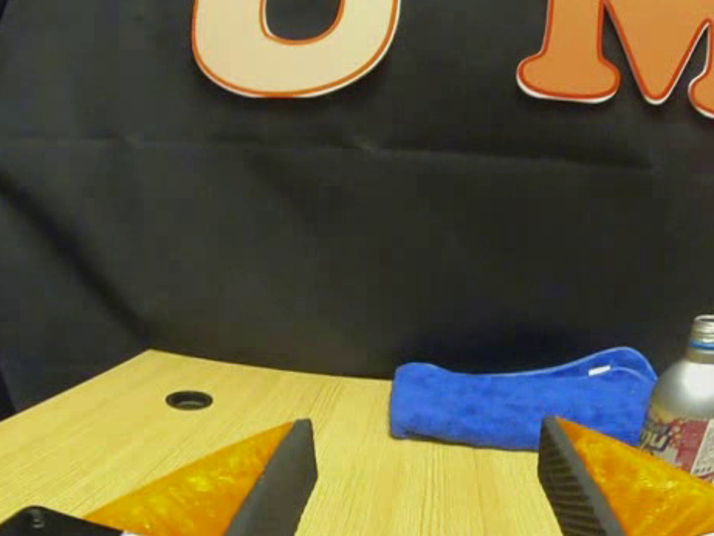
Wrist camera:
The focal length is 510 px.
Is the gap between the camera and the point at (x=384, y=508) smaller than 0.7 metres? Yep.
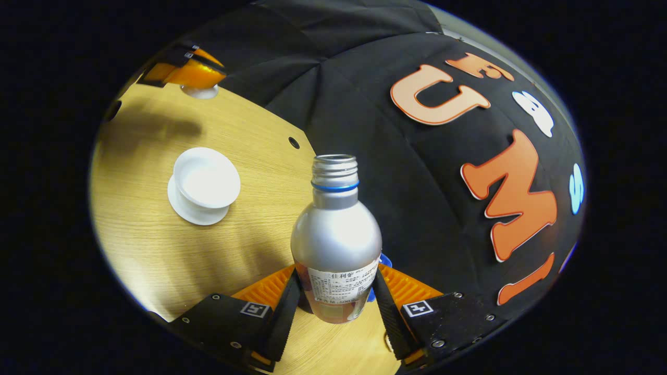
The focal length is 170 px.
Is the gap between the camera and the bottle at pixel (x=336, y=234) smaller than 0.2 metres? Yep.
